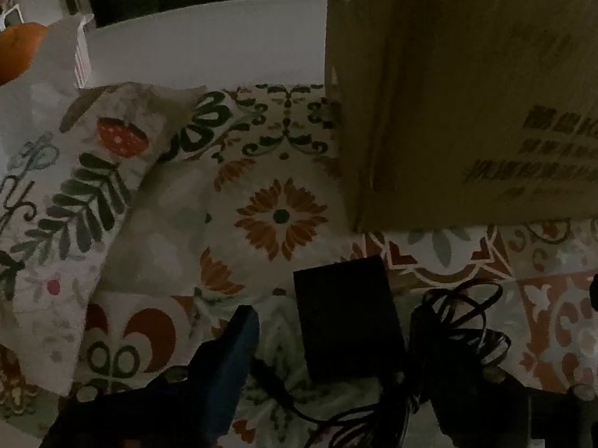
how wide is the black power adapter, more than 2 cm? yes
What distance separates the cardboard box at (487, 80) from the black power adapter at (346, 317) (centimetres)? The straight-line distance between the cardboard box and the black power adapter is 10.8 cm.
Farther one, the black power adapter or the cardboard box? Of the black power adapter and the cardboard box, the more distant from the viewpoint is the black power adapter.
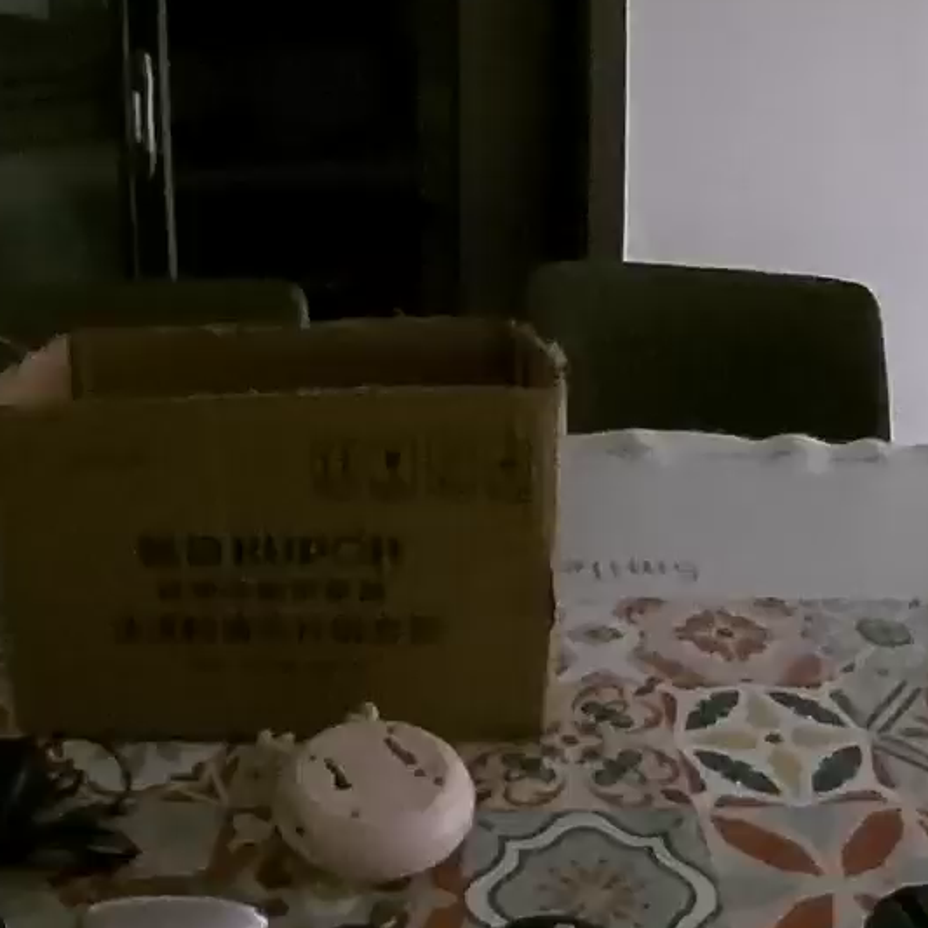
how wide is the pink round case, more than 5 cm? yes
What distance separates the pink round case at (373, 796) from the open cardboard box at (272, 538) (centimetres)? The straight-line distance between the pink round case and the open cardboard box is 10.6 cm.
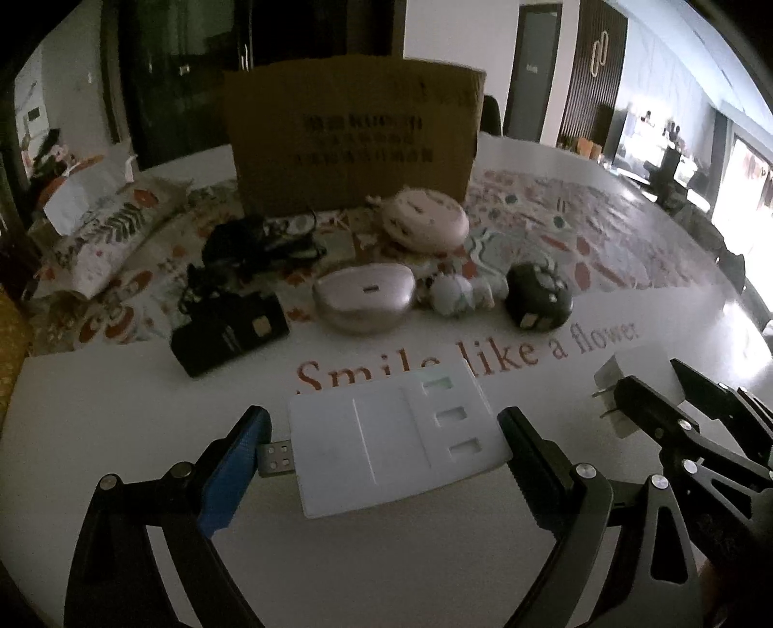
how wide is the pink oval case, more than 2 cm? yes
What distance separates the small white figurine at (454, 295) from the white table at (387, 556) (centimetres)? The straight-line distance between the small white figurine and the white table is 14.2 cm.
